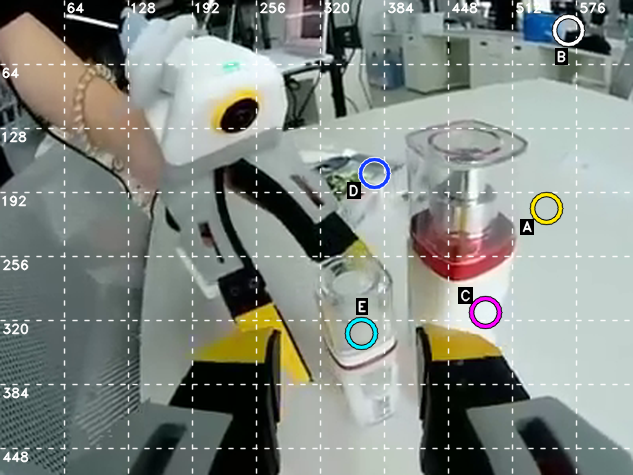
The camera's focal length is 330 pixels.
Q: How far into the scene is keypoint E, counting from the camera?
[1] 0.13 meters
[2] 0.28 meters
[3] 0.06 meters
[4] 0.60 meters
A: [1]
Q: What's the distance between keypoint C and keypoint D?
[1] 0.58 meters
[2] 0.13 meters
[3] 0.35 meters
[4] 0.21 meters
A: [3]
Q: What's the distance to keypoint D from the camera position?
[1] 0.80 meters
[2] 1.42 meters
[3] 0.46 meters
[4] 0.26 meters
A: [3]
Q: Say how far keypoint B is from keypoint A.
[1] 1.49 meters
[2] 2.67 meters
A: [2]
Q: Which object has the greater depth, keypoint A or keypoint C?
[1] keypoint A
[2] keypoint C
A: [1]
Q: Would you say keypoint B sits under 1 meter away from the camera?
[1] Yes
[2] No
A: [2]
